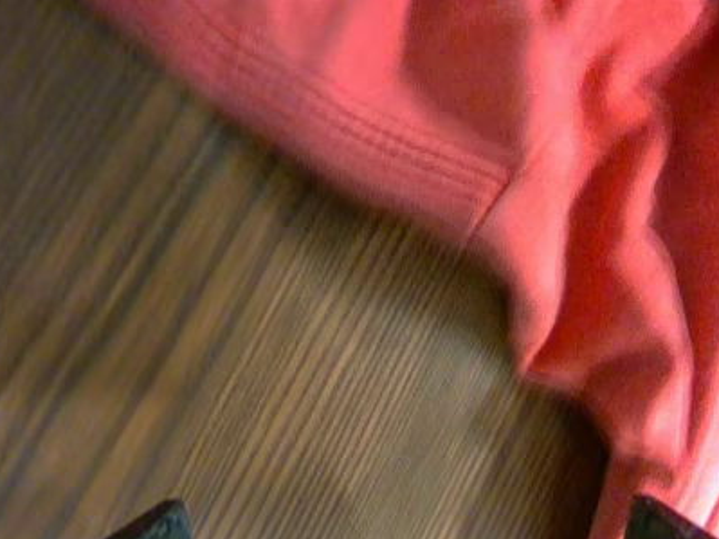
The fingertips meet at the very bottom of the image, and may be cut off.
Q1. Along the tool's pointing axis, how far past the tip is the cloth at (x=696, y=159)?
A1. Roughly 8.2 cm

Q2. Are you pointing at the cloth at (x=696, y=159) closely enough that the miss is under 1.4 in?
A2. No

